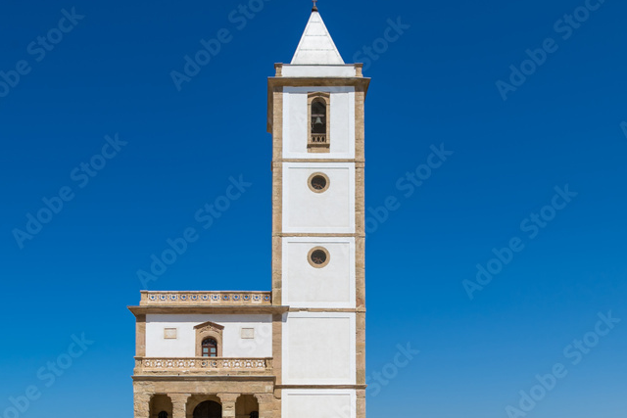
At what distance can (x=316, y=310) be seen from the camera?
36.5 m

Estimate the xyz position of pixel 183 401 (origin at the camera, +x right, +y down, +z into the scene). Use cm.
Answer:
(-480, 714, 3355)

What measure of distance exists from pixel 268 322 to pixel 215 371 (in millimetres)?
3224

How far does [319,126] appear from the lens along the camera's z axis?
3899 cm

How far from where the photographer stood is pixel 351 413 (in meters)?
35.4

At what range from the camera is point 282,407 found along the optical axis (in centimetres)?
3522

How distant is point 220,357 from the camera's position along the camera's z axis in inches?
1374

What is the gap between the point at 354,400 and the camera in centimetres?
3550

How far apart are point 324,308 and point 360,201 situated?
4720 millimetres

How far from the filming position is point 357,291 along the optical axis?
120 feet

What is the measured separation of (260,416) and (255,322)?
12.7 ft

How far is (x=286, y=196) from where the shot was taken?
37880 millimetres

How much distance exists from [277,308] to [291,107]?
28.6 feet

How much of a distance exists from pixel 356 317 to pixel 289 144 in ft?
25.7

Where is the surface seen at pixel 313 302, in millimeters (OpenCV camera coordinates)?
(16, 3774, 36631)

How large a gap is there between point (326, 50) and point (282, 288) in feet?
35.9

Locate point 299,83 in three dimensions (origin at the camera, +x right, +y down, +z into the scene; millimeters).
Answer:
(-609, -5309, 38912)

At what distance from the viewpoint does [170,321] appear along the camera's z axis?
117 feet
